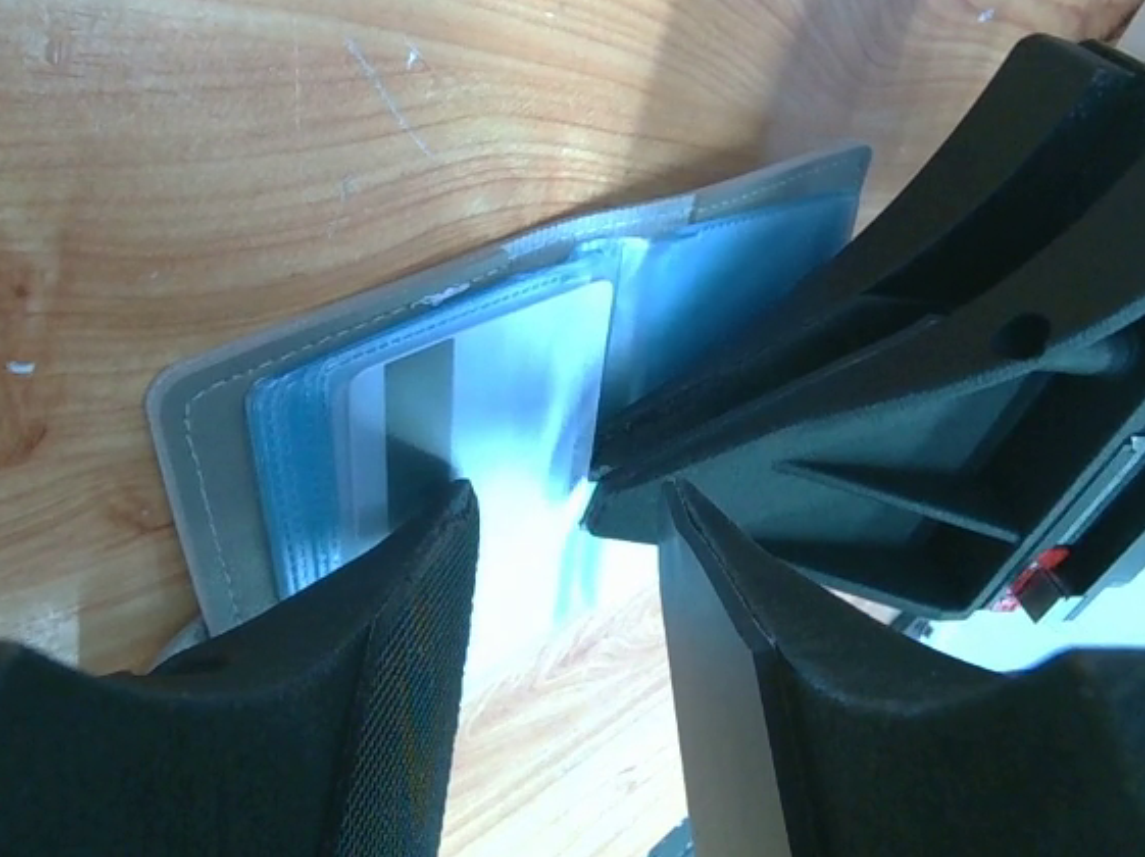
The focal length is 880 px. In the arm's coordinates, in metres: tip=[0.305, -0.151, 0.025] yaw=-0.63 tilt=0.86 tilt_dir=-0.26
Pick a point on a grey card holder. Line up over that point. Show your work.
Grey card holder: pixel (450, 378)
Where the gripper would land: (502, 450)
Gap right in the image ~ -0.010 m
Gap up in the image ~ 0.021 m
Image right, in the arm's axes = (cos(yaw), sin(yaw)) = (cos(-0.63), sin(-0.63)) = (0.808, -0.589)
Image up, in the arm's axes = (-sin(yaw), cos(yaw)) = (0.589, 0.808)
Move = gap right * image right + gap up * image up = -0.010 * (0.808, -0.589) + 0.021 * (0.589, 0.808) = (0.004, 0.023) m
New position = tip + move = (0.305, -0.151) + (0.004, 0.023) = (0.309, -0.128) m
Length of the move = sqrt(0.004**2 + 0.023**2) = 0.023 m
Lined up before the move (within 0.02 m)? 0.023 >= 0.02, so no
